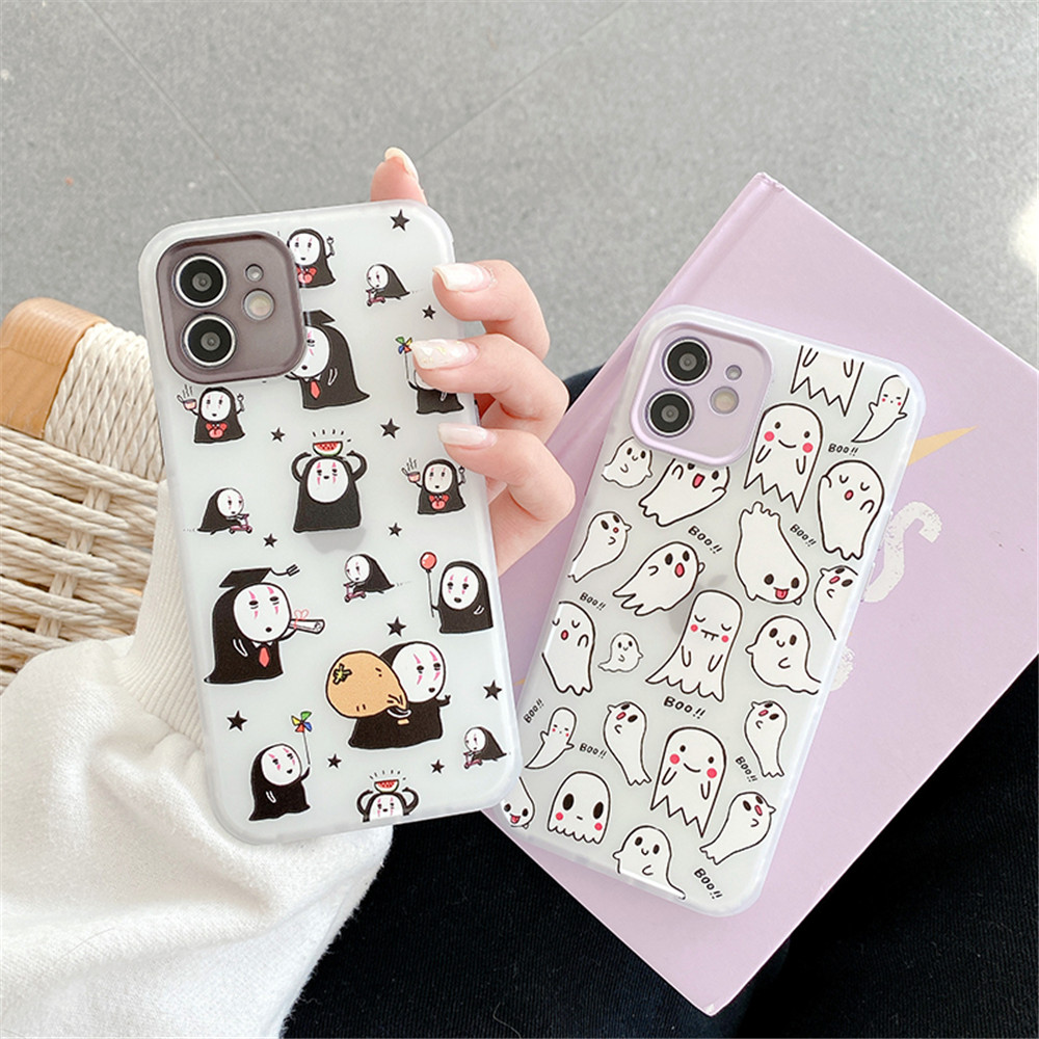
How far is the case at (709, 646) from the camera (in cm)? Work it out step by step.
Opposite edges: (794, 335), (612, 876)
True size ≈ 15.2 cm
Apparent size = √((794 - 612)² + (876 - 335)²) = 571 px
Focal length ≈ 1040 px
Depth = focal length · true size / apparent size = 1040 · 15.2 / 571 = 27.7 cm
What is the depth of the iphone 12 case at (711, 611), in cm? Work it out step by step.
Opposite edges: (795, 335), (611, 875)
True size ≈ 15.2 cm
Apparent size = √((795 - 611)² + (875 - 335)²) = 570 px
Depth = focal length · true size / apparent size = 1040 · 15.2 / 570 = 27.7 cm
